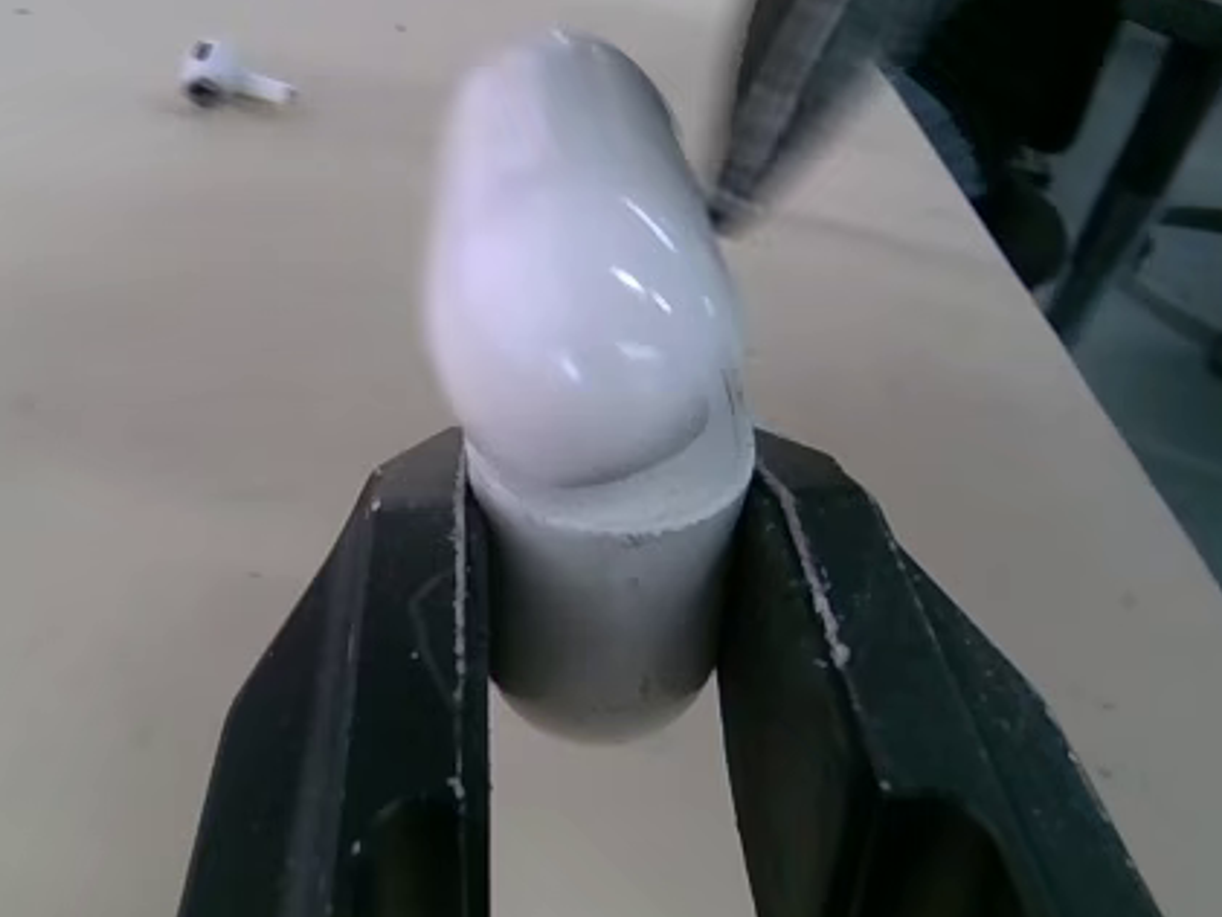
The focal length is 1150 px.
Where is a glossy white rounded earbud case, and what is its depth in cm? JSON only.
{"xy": [579, 323], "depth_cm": 6.9}
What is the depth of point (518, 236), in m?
0.072
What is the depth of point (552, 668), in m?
0.079
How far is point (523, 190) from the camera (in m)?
0.074
